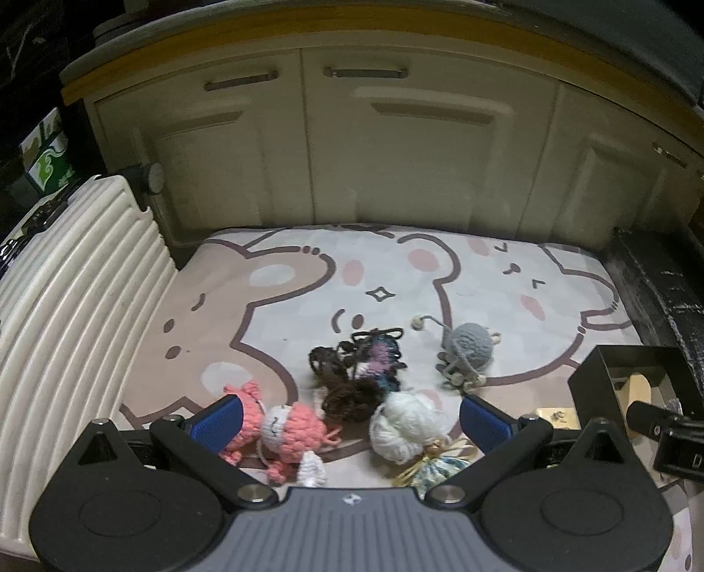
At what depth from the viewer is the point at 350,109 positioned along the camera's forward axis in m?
0.37

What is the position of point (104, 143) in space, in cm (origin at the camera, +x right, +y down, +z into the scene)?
(-40.9, -29.8, 36.6)

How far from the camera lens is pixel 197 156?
0.42 metres

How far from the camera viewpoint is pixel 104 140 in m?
0.36

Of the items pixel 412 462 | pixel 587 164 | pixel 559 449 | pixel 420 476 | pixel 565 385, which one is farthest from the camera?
pixel 587 164

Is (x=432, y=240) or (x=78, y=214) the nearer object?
(x=78, y=214)

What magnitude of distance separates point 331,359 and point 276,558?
25.9 cm

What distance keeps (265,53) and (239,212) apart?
26.8 cm

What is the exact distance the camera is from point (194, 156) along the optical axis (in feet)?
1.38

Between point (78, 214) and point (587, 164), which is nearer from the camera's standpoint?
point (78, 214)

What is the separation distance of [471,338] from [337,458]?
0.579 ft

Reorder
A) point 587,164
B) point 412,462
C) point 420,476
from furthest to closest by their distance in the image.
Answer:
1. point 587,164
2. point 412,462
3. point 420,476

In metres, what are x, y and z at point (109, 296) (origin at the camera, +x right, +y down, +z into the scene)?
(-0.294, -0.033, 0.321)

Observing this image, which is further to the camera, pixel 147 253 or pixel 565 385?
pixel 147 253

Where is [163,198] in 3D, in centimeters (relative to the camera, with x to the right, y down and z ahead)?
(-32.3, -21.6, 47.2)

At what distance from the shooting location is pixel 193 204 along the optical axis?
487mm

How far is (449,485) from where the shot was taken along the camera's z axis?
0.208ft

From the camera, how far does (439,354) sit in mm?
365

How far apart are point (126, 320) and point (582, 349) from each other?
0.61 metres

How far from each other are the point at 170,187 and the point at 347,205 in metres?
0.30

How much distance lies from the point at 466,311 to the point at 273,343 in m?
0.24

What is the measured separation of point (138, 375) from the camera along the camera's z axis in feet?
1.16

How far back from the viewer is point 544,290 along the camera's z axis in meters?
0.43
